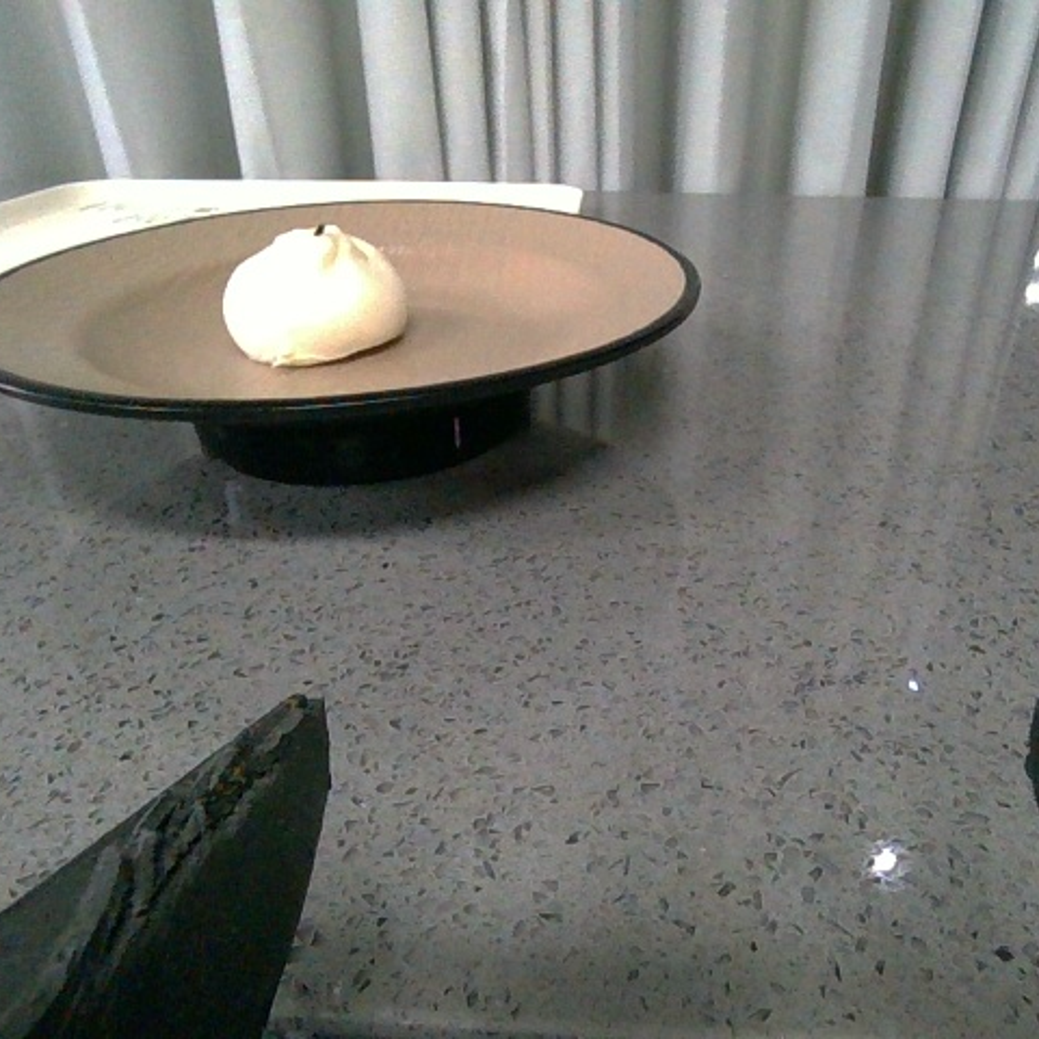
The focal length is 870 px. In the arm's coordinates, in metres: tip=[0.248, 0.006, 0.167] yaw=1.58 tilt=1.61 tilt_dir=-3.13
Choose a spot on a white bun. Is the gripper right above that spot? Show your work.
White bun: at (314, 295)
Going straight down, the gripper lands at: (656, 996)
Gap right in the picture ≈ -0.093 m
Gap up in the picture ≈ 0.187 m
Picture right, in the arm's axes = (cos(yaw), sin(yaw)) = (cos(1.58), sin(1.58)) = (-0.009, 1.000)
Picture up, in the arm's axes = (-sin(yaw), cos(yaw)) = (-1.000, -0.009)
Move = gap right × picture right + gap up × picture up = -0.093 × (-0.009, 1.000) + 0.187 × (-1.000, -0.009) = (-0.186, -0.095) m
New position = tip + move = (0.248, 0.006) + (-0.186, -0.095) = (0.062, -0.089) m
Length of the move = √((-0.186)² + (-0.095)²) = 0.209 m
Lined up (within 0.02 m)? 0.209 ≥ 0.02, so no
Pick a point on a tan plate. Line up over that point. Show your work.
Tan plate: at (548, 273)
Going straight down, the gripper lands at: (656, 996)
Gap right in the picture ≈ -0.026 m
Gap up in the picture ≈ 0.261 m
Picture right, in the arm's axes = (cos(yaw), sin(yaw)) = (cos(1.58), sin(1.58)) = (-0.009, 1.000)
Picture up, in the arm's axes = (-sin(yaw), cos(yaw)) = (-1.000, -0.009)
Move = gap right × picture right + gap up × picture up = -0.026 × (-0.009, 1.000) + 0.261 × (-1.000, -0.009) = (-0.261, -0.028) m
New position = tip + move = (0.248, 0.006) + (-0.261, -0.028) = (-0.013, -0.022) m
Length of the move = √((-0.261)² + (-0.028)²) = 0.262 m
Lined up already (within 0.02 m)? 0.262 ≥ 0.02, so no
